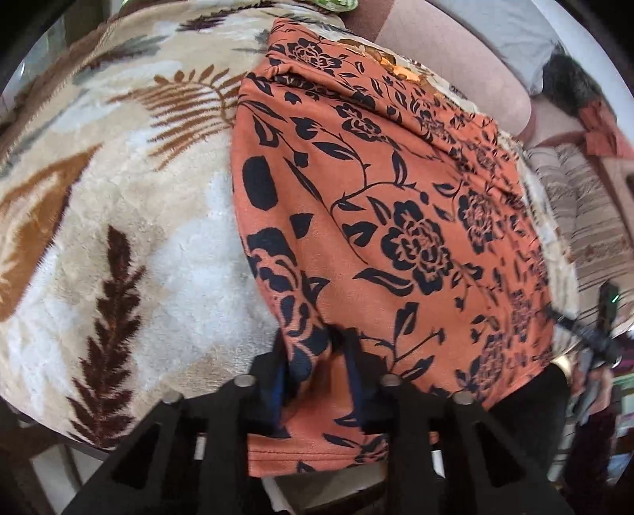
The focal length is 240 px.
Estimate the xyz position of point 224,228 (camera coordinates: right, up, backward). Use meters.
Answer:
(-0.045, 0.021, -0.113)

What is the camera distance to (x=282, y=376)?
0.086 meters

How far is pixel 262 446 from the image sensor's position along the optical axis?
103mm

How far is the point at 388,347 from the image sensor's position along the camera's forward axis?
0.422 ft

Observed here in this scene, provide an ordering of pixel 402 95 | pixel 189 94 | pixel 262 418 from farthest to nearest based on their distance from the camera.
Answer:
pixel 402 95, pixel 189 94, pixel 262 418

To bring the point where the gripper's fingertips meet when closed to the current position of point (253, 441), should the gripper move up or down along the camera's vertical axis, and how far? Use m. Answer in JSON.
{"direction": "down", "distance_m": 0.054}

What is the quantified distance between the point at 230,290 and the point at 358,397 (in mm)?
77

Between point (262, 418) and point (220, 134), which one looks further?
point (220, 134)

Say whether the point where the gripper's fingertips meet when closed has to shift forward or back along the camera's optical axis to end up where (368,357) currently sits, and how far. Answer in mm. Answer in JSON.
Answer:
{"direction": "back", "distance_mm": 36}

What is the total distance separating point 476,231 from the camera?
205mm

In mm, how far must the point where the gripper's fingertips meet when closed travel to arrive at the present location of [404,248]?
84

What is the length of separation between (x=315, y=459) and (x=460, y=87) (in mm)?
831

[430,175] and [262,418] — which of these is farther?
[430,175]

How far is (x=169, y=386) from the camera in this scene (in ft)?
0.318

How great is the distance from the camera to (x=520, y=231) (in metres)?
0.269

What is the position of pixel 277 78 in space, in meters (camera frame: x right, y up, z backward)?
(-0.034, 0.171, -0.163)

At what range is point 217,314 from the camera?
0.112 metres

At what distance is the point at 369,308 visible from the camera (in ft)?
0.417

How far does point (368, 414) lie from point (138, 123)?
0.224m

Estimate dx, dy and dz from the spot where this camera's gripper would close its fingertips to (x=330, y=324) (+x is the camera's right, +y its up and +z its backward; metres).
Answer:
(0.007, 0.010, 0.015)

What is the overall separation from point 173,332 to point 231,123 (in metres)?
0.131

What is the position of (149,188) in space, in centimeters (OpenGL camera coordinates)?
(-9.6, 4.9, -11.1)

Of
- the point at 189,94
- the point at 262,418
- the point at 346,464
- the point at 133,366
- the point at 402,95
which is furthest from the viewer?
the point at 402,95

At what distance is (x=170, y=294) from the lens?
0.106 m

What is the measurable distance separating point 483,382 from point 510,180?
33.1 centimetres

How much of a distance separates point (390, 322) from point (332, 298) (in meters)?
0.039

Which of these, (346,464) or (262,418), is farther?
(346,464)
